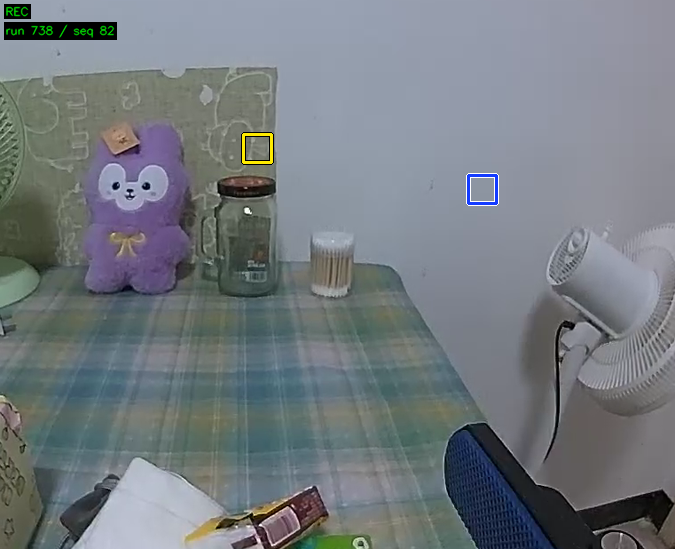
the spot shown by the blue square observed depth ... 81 centimeters
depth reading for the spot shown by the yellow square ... 73 centimeters
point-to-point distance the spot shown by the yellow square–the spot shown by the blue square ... 34 centimeters
